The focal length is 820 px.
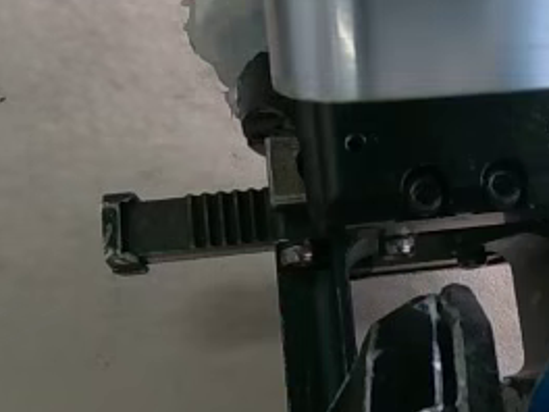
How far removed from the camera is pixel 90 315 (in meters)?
0.162

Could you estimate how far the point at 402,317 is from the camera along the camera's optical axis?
3.31 inches

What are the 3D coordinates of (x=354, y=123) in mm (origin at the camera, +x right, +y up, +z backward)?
(10, 10, -103)

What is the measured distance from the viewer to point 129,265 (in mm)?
139

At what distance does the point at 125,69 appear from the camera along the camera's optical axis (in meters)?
0.200

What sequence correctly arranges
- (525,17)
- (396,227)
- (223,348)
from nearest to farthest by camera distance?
(525,17)
(396,227)
(223,348)

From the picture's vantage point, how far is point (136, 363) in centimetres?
15.4

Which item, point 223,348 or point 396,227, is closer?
point 396,227

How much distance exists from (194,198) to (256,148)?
0.019 metres

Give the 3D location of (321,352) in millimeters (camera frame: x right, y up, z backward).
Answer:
(7, -21, -117)

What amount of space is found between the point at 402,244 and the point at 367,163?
0.019 metres

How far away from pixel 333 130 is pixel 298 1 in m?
0.032

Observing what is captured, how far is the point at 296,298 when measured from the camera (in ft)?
0.391

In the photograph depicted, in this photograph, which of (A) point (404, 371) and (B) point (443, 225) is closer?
(A) point (404, 371)

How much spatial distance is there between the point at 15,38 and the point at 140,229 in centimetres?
9.3

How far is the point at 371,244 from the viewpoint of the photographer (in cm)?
11.7

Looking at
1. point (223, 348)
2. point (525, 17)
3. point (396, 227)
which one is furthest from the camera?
point (223, 348)

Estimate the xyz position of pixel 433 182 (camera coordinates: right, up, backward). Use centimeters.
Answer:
(2.0, 0.3, -10.4)

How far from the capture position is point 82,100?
196 millimetres

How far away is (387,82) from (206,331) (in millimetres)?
90

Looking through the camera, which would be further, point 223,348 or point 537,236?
point 223,348

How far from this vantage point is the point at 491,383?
71 millimetres
